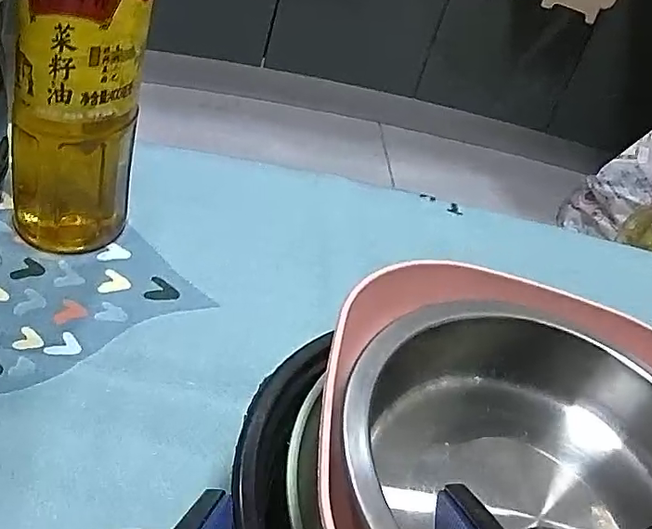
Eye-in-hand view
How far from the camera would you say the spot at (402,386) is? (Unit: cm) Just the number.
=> 17.8
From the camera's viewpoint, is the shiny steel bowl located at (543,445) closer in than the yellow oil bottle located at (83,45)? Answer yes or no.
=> Yes.
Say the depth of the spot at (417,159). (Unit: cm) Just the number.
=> 148.5
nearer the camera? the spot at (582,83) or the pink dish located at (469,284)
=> pink dish located at (469,284)
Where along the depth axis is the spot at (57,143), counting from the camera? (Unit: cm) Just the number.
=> 25.5
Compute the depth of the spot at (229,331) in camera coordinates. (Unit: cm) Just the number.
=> 27.6
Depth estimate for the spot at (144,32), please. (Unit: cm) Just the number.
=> 24.8
